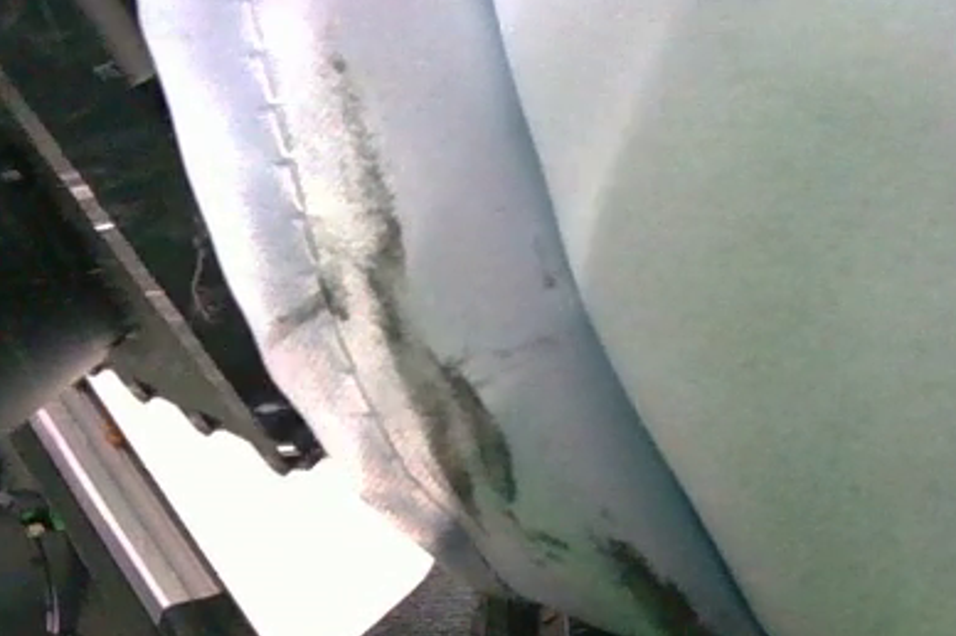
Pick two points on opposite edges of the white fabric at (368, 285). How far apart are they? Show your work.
Real size: about 2.7 cm
Edge pixels: (256, 331), (551, 213)
Size in the image = sqrt((551 - 256)^2 + (331 - 213)^2) = 318 px
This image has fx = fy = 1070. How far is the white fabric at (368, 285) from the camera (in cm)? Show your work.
Distance from the camera = focal length * real size / size in the image = 1070 * 2.7 / 318 = 9.1 cm
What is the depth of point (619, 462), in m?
0.09
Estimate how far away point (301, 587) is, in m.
0.30
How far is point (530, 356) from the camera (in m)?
0.09
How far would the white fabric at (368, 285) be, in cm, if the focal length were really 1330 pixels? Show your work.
Distance from the camera = focal length * real size / size in the image = 1330 * 2.7 / 318 = 11.3 cm
